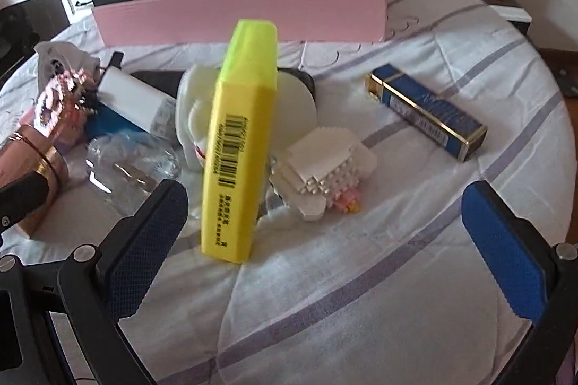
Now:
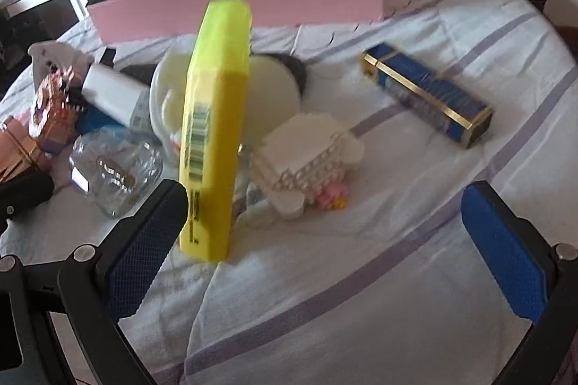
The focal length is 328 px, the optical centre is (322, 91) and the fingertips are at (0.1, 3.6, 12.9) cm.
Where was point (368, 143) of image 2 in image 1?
[378, 155]
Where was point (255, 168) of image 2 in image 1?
[280, 175]
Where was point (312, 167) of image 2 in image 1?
[334, 175]
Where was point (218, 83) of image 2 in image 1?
[250, 97]
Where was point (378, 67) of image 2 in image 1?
[385, 86]
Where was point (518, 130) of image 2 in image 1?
[507, 147]
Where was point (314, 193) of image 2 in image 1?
[333, 198]
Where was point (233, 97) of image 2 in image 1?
[263, 110]
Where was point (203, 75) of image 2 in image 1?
[234, 88]
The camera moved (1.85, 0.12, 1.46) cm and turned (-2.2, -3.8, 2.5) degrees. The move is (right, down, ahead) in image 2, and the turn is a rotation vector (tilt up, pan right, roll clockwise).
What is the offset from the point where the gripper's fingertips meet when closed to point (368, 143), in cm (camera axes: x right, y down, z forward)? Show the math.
Match in image 1: (378, 155)
Lens distortion: small
With the camera's turn undone = (378, 155) rotated by (2.2, 3.8, -2.5) degrees = (403, 140)
Parallax in x = 403 - 368 = 35 px
Pixels from centre = 403 - 322 = 81 px
Depth = (focal length * move right - pixels from centre * move ahead) / parallax = (328 * 1.85 - 81 * 1.46) / 35 = (606.8 - 118.26) / 35 = 488.54 / 35 = 14.0 cm
Right of the camera = (x - centre x) * depth / focal length = (368 - 322) * 14.0 / 328 = 2.0 cm
Down from the camera = (y - centre y) * depth / focal length = (143 - 91) * 14.0 / 328 = 2.2 cm
From the fingertips = (right, down, depth) - fingertips = (2.0, 2.2, 14.0) - (0.1, 3.6, 12.9) = (1.9, -1.4, 1.1) cm
Between the fingers? maybe
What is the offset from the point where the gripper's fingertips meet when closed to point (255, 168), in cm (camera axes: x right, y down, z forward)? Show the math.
Match in image 1: (280, 175)
Lens distortion: small
With the camera's turn undone = (280, 175) rotated by (2.2, 3.8, -2.5) degrees = (306, 163)
Parallax in x = 306 - 255 = 51 px
Pixels from centre = 306 - 322 = -16 px
Depth = (focal length * move right - pixels from centre * move ahead) / parallax = (328 * 1.85 - (-16) * 1.46) / 51 = (606.8 - (-23.36)) / 51 = 630.16 / 51 = 12.4 cm
Right of the camera = (x - centre x) * depth / focal length = (255 - 322) * 12.4 / 328 = -2.5 cm
Down from the camera = (y - centre y) * depth / focal length = (168 - 91) * 12.4 / 328 = 2.9 cm
From the fingertips = (right, down, depth) - fingertips = (-2.5, 2.9, 12.4) - (0.1, 3.6, 12.9) = (-2.6, -0.7, -0.5) cm
Between the fingers? maybe
